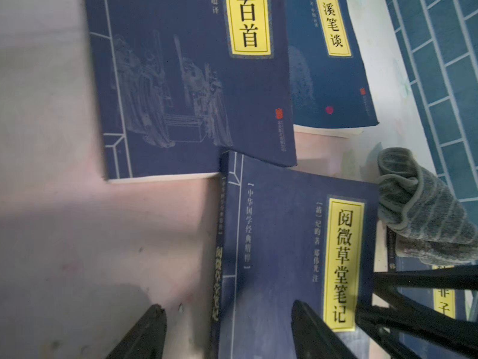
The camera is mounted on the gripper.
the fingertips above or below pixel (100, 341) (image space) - above
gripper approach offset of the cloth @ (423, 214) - 12.0 cm
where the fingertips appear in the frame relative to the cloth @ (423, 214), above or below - below
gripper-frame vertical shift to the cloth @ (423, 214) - down by 3.0 cm
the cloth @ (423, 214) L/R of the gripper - right
